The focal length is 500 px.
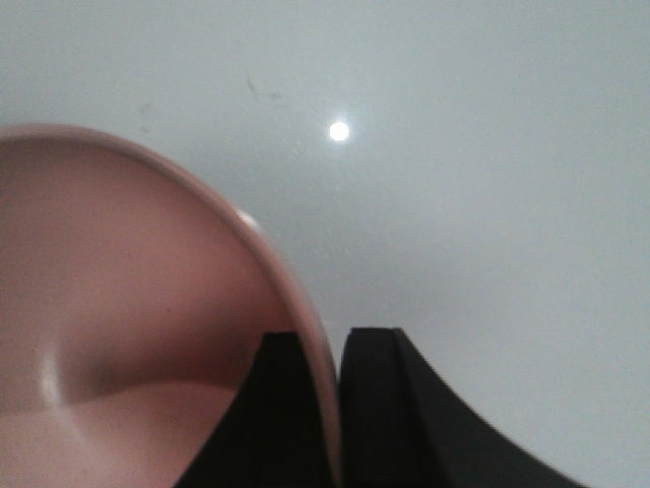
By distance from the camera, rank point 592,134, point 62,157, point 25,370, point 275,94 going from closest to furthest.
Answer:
1. point 62,157
2. point 25,370
3. point 592,134
4. point 275,94

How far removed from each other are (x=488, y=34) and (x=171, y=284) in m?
0.284

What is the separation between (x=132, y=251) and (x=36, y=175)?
33mm

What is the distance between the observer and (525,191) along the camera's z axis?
296 mm

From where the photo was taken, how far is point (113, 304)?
0.502ft

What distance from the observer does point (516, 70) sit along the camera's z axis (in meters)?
0.324

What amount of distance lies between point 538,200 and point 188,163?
0.222 meters

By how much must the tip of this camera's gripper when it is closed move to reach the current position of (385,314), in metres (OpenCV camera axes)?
(0.033, 0.014, 0.166)

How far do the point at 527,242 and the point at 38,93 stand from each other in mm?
359

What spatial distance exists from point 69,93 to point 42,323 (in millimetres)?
277

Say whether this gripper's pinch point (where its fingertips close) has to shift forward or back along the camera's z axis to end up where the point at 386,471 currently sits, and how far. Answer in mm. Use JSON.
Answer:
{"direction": "back", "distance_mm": 43}

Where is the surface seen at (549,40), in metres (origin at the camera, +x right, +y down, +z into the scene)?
(0.148, -0.125, 0.328)

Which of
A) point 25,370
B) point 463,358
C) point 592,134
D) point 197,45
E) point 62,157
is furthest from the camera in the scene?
point 197,45

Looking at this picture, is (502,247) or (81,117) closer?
(502,247)

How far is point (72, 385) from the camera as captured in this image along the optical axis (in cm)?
15.8

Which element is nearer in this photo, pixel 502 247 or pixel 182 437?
pixel 182 437

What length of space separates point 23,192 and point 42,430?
77mm

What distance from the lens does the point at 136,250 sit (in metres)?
0.145

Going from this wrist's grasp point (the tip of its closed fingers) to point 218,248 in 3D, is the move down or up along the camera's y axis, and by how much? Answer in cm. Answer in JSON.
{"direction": "up", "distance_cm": 2.7}

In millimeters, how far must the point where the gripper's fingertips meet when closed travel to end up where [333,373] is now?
6

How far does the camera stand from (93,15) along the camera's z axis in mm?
397

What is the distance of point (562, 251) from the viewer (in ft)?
0.923

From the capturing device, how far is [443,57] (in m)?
0.335

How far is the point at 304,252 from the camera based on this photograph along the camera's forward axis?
302mm

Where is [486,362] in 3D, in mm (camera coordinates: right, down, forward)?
(88, 69, 268)

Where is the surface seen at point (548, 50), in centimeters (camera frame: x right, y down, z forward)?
(14.7, -11.7, 32.6)

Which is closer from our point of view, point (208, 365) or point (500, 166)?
point (208, 365)
